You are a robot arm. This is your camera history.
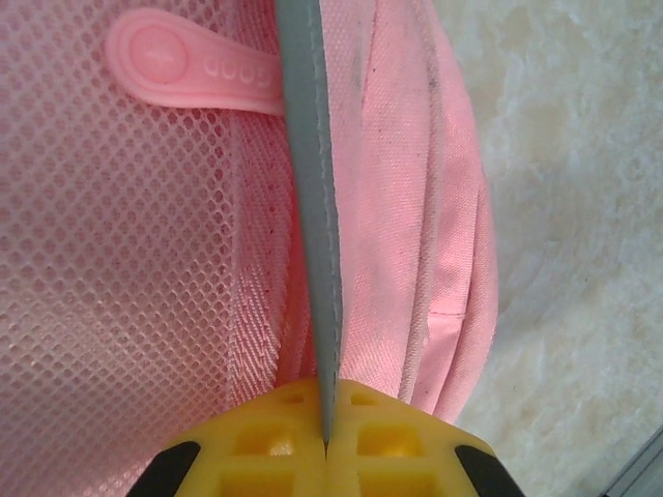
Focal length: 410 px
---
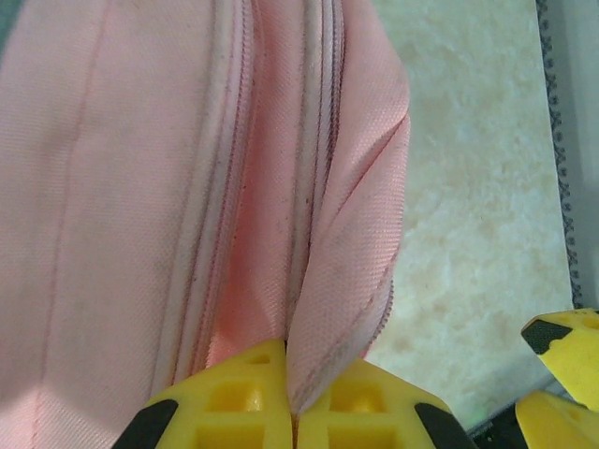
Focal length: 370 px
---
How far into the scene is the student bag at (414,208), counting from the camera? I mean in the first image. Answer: 13.2cm
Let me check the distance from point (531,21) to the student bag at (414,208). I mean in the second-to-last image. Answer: 24.2cm
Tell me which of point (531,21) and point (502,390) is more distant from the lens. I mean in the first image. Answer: point (502,390)
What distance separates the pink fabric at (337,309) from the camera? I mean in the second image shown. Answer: 7.0cm
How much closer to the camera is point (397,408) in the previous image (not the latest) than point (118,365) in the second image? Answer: 3.6cm
